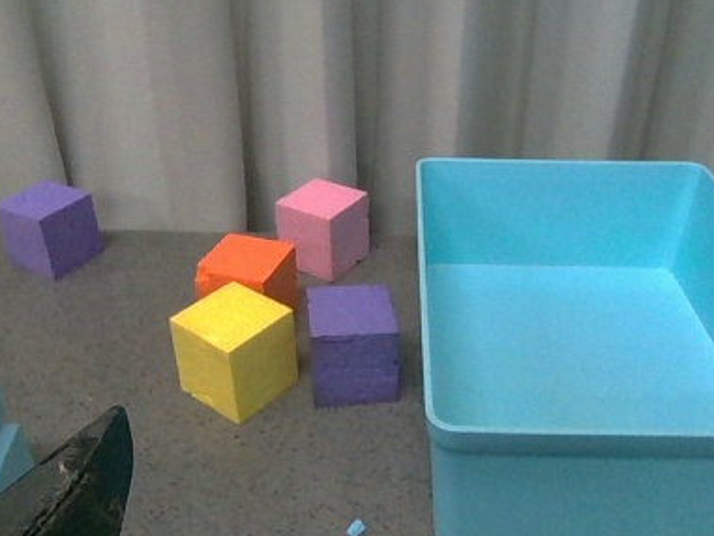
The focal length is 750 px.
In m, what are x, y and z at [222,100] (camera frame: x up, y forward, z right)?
(0.155, 0.687, -0.124)

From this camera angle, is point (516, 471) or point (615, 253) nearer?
point (516, 471)

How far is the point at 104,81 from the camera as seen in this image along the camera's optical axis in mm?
684

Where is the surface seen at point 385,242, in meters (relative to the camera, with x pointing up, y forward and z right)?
(0.025, 0.725, 0.027)

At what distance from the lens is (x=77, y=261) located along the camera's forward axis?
683 mm

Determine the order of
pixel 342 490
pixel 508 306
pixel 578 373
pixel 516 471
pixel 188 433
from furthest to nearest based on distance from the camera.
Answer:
pixel 508 306, pixel 578 373, pixel 188 433, pixel 342 490, pixel 516 471

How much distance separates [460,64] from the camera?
0.66 meters

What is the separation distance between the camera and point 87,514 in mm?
85

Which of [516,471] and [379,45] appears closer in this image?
[516,471]

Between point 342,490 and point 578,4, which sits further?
point 578,4

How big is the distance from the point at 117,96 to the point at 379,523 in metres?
0.46

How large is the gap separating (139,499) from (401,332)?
9.37 inches

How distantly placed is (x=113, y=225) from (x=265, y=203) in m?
0.16

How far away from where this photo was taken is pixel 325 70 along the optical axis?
65.7 centimetres

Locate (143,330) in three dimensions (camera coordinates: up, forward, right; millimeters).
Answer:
(-50, 599, -171)

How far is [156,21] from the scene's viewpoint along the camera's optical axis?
2.089 ft

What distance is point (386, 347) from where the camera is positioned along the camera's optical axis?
0.49 meters

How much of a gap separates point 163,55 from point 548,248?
0.38 m

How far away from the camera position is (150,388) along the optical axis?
53.7 cm

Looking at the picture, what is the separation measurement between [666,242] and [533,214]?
0.397ft

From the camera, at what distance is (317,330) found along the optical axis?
0.49 m

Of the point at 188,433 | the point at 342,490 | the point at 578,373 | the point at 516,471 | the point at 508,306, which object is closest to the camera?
the point at 516,471

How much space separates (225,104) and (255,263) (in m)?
0.20
